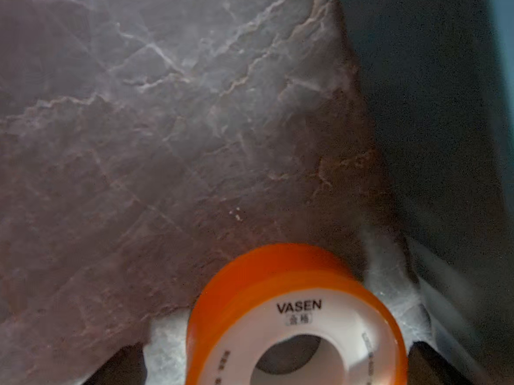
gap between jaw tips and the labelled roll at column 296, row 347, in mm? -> ~21 mm
